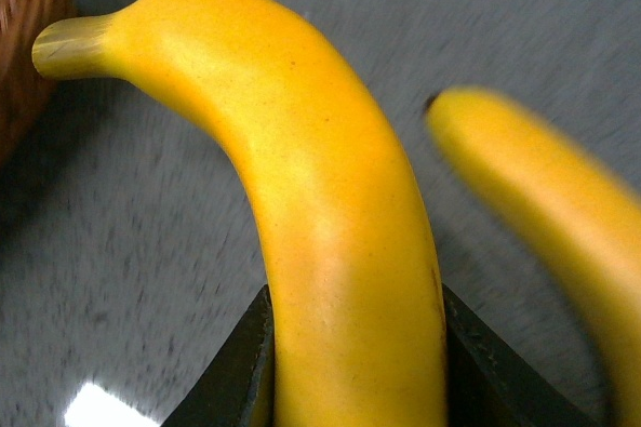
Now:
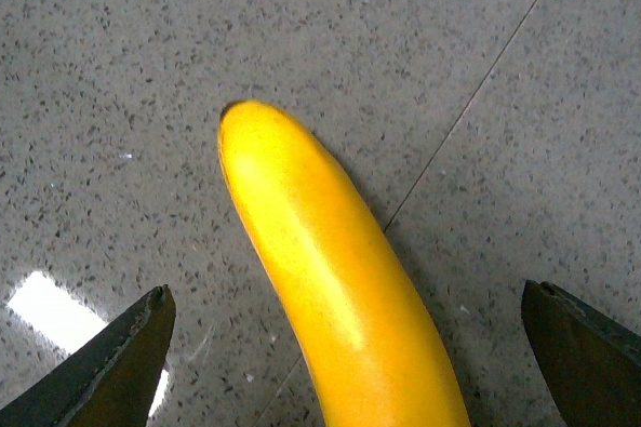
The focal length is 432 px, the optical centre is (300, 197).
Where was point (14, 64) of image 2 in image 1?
hidden
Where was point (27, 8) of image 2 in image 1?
hidden
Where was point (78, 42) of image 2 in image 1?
hidden
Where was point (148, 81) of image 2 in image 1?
hidden
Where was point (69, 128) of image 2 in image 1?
hidden
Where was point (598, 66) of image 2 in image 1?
out of view
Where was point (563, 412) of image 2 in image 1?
on the gripper
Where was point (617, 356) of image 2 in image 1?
on the gripper
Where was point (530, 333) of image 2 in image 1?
on the gripper
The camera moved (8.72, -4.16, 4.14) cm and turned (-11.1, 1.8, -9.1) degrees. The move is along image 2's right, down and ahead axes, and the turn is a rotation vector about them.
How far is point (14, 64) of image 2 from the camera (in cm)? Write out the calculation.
Same point in image 1: hidden, so can't triangulate
Estimated depth ≈ 16.7 cm
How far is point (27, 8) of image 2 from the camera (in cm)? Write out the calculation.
Same point in image 1: hidden, so can't triangulate
Estimated depth ≈ 17.4 cm
